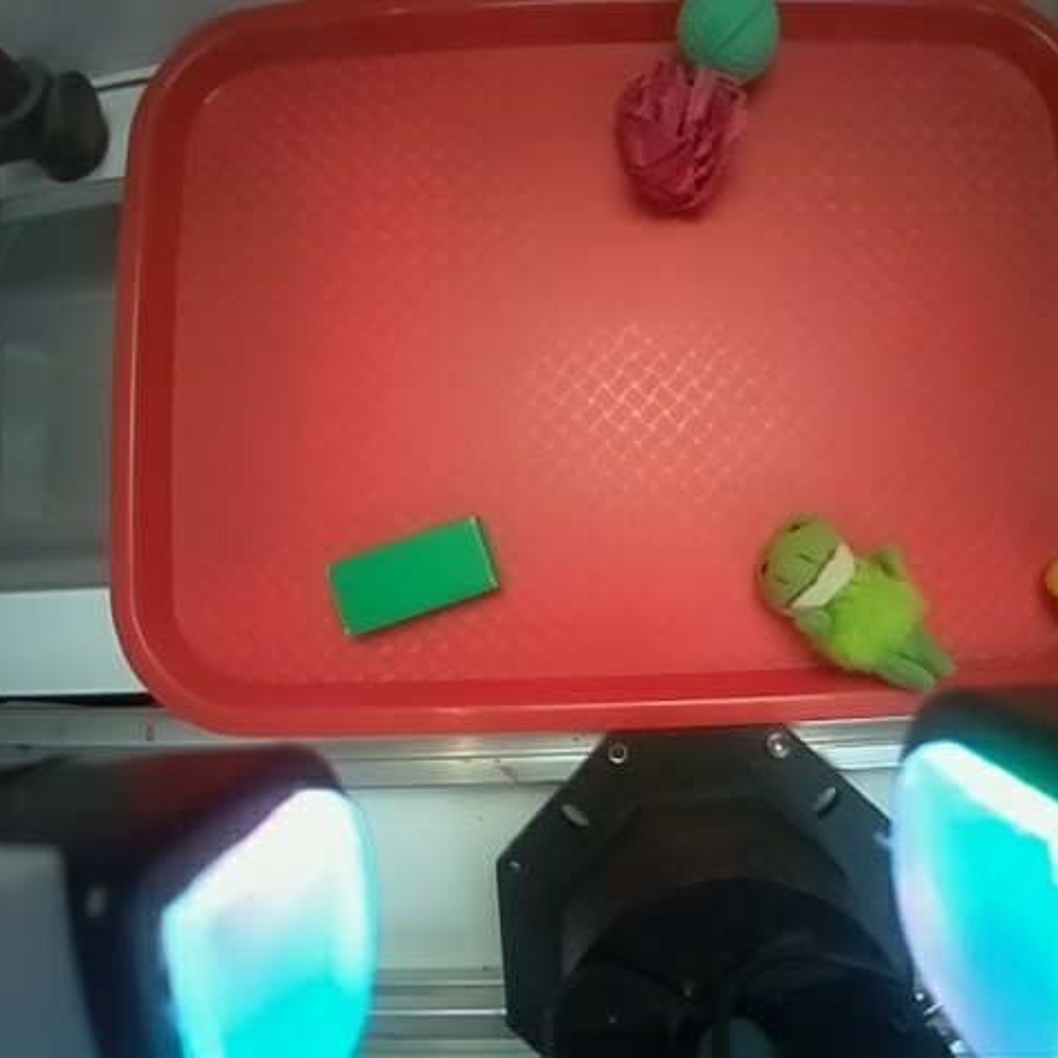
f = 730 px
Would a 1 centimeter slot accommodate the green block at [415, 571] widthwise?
No.
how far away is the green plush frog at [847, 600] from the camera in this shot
About 27 centimeters.
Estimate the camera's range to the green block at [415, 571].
About 28 centimeters.
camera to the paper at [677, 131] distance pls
About 27 centimeters.
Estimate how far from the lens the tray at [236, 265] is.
About 29 centimeters.
